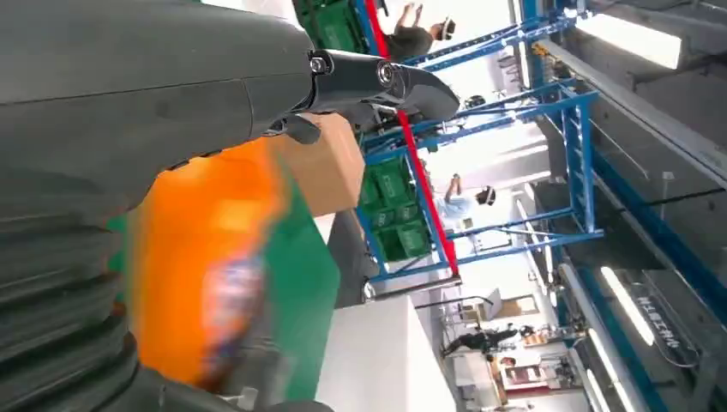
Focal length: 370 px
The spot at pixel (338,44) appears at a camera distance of 2190 mm.
